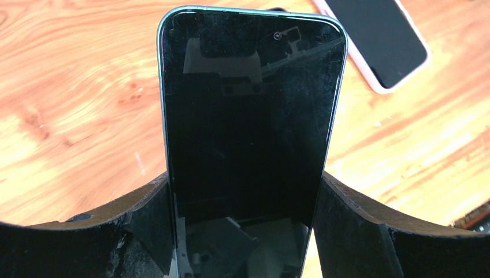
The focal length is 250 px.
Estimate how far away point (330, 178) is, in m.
0.121
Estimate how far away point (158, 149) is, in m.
0.235
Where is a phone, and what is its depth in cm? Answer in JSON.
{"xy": [252, 63], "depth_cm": 9.1}
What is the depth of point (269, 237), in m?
0.123
